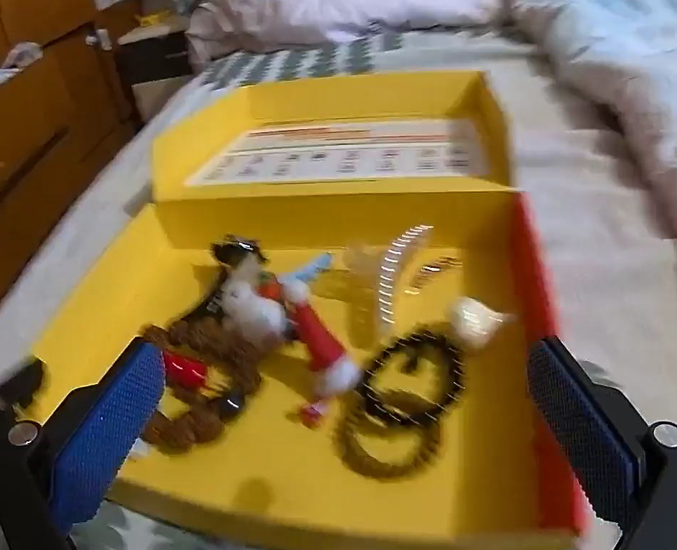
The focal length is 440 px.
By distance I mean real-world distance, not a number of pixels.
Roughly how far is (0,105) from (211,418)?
3.370 feet

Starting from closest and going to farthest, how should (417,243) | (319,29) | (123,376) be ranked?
1. (123,376)
2. (417,243)
3. (319,29)

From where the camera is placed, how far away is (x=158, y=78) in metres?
1.431

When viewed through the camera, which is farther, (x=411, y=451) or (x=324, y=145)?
(x=324, y=145)

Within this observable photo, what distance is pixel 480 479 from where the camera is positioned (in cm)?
20.6

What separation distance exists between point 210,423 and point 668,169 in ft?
1.406

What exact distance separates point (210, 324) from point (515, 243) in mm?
234

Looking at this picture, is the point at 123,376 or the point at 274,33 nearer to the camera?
the point at 123,376

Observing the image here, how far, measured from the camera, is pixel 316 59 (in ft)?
2.464

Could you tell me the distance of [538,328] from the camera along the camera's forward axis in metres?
0.243

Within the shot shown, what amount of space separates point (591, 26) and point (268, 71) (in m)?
0.571

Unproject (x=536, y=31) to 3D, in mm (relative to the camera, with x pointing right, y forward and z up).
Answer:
(357, 651, 424)

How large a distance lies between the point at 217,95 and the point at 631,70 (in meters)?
0.613

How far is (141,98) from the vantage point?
150.2cm

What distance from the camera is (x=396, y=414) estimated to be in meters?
0.229

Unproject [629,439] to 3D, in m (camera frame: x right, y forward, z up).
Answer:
(0.054, 0.067, -0.033)

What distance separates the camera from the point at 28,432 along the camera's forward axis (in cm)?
6.6

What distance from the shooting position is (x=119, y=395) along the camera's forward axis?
8.8cm

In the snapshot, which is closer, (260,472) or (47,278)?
(260,472)

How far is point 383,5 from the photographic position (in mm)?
746

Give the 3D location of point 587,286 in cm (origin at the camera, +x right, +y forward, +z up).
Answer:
(18.7, 29.9, -1.3)

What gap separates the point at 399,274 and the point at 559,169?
228 millimetres

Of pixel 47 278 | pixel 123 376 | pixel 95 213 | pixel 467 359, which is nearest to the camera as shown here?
pixel 123 376
